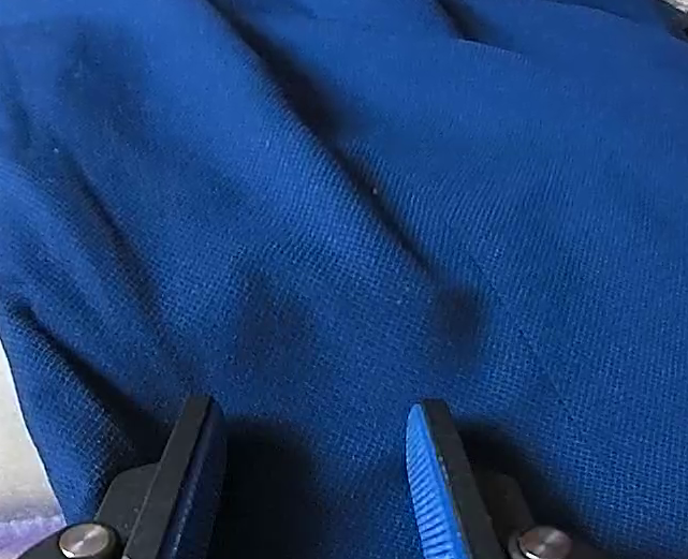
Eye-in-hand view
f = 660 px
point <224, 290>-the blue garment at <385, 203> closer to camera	point <224, 290>
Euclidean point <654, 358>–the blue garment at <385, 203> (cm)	7
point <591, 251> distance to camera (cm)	15
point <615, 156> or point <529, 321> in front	point <529, 321>
